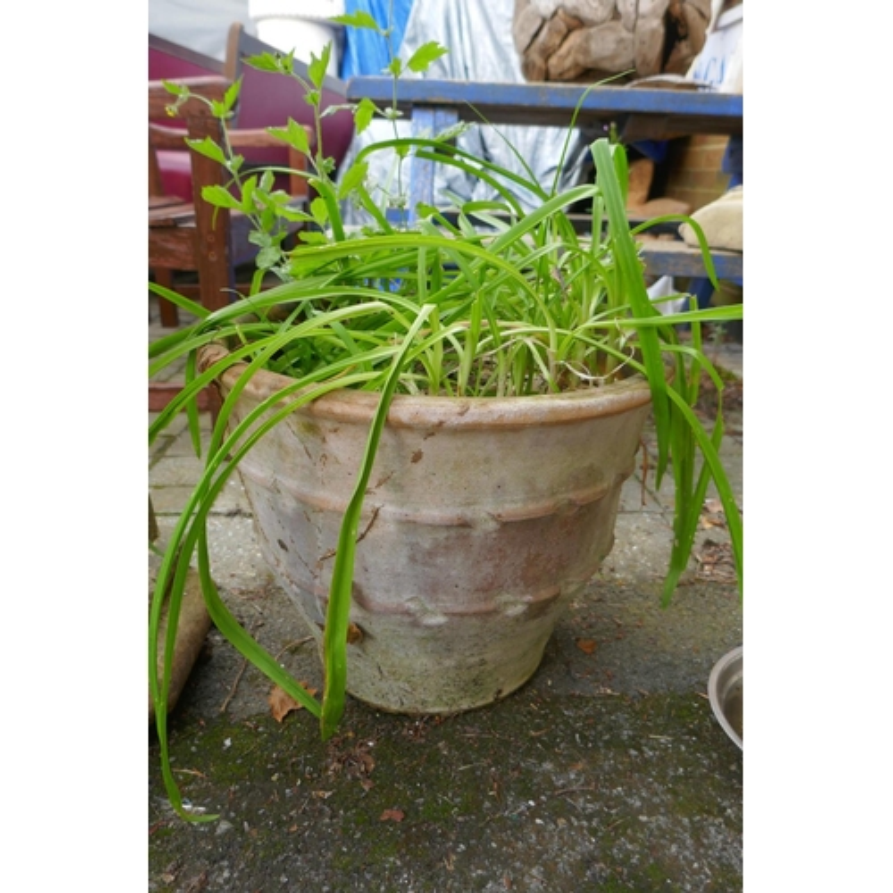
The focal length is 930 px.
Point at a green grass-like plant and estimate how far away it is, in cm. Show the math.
Position in the image: (422, 334)
Edge pixels: (150, 442), (679, 220)
Apparent size = sqrt((679 - 150)**2 + (442 - 220)**2) = 574 px
Real size ~ 57.9 cm
Depth = focal length * real size / apparent size = 930 * 57.9 / 574 = 93.8 cm
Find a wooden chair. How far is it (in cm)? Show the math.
Position in the image: (195, 218)
Edge pixels: (159, 408), (202, 79)
Apparent size = sqrt((202 - 159)**2 + (408 - 79)**2) = 332 px
Real size ~ 64.6 cm
Depth = focal length * real size / apparent size = 930 * 64.6 / 332 = 181.0 cm
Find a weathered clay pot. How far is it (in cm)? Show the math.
Position in the image: (443, 527)
Edge pixels: (261, 542), (615, 513)
Apparent size = sqrt((615 - 261)**2 + (542 - 513)**2) = 355 px
Real size ~ 34.5 cm
Depth = focal length * real size / apparent size = 930 * 34.5 / 355 = 90.4 cm
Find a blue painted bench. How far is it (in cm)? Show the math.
Position in the image: (558, 111)
Edge pixels: (347, 83), (740, 136)
Apparent size = sqrt((740 - 347)**2 + (136 - 83)**2) = 397 px
Real size ~ 77.8 cm
Depth = focal length * real size / apparent size = 930 * 77.8 / 397 = 182.3 cm
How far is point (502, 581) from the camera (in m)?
0.926
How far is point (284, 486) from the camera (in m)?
0.913
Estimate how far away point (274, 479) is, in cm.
92.2
